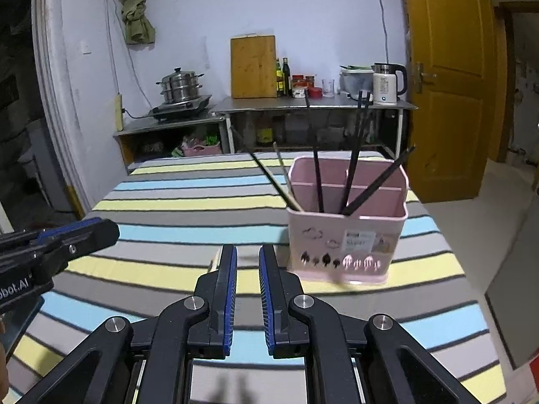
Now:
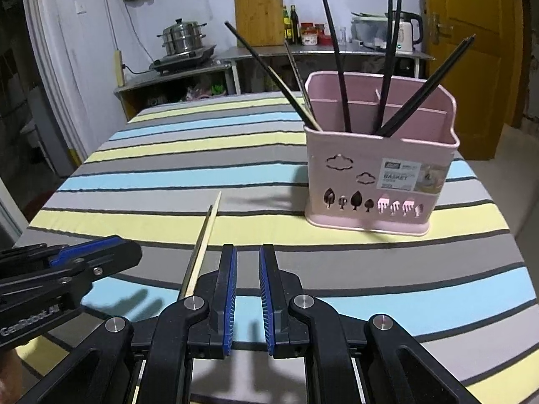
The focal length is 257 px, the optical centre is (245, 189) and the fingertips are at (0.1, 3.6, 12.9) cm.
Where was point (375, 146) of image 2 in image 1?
[339, 222]
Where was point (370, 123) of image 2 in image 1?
[338, 203]
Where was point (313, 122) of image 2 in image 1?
[293, 202]
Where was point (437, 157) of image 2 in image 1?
[388, 228]
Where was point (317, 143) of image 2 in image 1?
[295, 220]
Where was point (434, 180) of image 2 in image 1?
[387, 244]
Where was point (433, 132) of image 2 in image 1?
[390, 205]
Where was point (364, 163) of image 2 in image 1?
[331, 233]
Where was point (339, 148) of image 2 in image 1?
[311, 224]
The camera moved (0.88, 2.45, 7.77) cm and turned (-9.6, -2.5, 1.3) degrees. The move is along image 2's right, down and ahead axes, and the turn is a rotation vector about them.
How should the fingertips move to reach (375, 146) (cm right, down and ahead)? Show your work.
Match in image 1: (339, 222)
Lens distortion: too large to triangulate
Estimated depth ≈ 19.0 cm
Right of the camera ≈ 10.7 cm
Down from the camera ≈ -3.5 cm
From the fingertips = (right, down, depth) - fingertips = (10.7, -3.5, 19.0) - (0.1, 3.6, 12.9) = (10.6, -7.1, 6.1) cm
If I closed now, would that point be between the fingertips? no
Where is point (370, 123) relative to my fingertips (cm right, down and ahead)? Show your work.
Match in image 1: (338, 203)
Lens distortion: too large to triangulate
Estimated depth ≈ 22.3 cm
Right of the camera ≈ 12.2 cm
Down from the camera ≈ -6.4 cm
From the fingertips = (right, down, depth) - fingertips = (12.2, -6.4, 22.3) - (0.1, 3.6, 12.9) = (12.1, -10.0, 9.4) cm
If I closed now, would that point be between the fingertips? no
